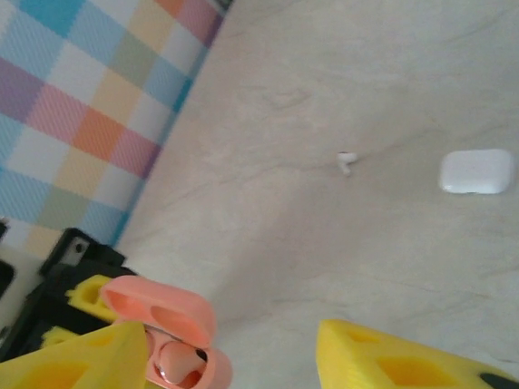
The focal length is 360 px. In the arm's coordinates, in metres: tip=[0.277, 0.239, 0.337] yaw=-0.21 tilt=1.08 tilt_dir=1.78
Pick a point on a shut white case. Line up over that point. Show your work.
Shut white case: pixel (477, 170)
Spot straight below the gripper: (447, 370)
Offset right in the image ≈ 0.075 m
Offset up in the image ≈ 0.175 m
Image right, in the arm's axes = (cos(yaw), sin(yaw)) = (cos(-0.21), sin(-0.21)) = (0.978, -0.208)
Image up, in the arm's axes = (-sin(yaw), cos(yaw)) = (0.208, 0.978)
Move = offset right · image right + offset up · image up = 0.075 · (0.978, -0.208) + 0.175 · (0.208, 0.978) = (0.110, 0.156) m
Goal = tip + move = (0.277, 0.239) + (0.110, 0.156) = (0.387, 0.395) m
Distance to move = √(0.110² + 0.156²) = 0.191 m
Lined up before the move (within 0.02 m)? 0.191 ≥ 0.02, so no
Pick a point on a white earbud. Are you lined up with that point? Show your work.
White earbud: pixel (347, 161)
Spot straight below the gripper: (447, 370)
Offset right in the image ≈ -0.052 m
Offset up in the image ≈ 0.247 m
Image right, in the arm's axes = (cos(yaw), sin(yaw)) = (cos(-0.21), sin(-0.21)) = (0.978, -0.208)
Image up, in the arm's axes = (-sin(yaw), cos(yaw)) = (0.208, 0.978)
Move = offset right · image right + offset up · image up = -0.052 · (0.978, -0.208) + 0.247 · (0.208, 0.978) = (0.001, 0.252) m
Goal = tip + move = (0.277, 0.239) + (0.001, 0.252) = (0.278, 0.491) m
Distance to move = √(0.001² + 0.252²) = 0.252 m
Lined up (within 0.02 m)? 0.252 ≥ 0.02, so no
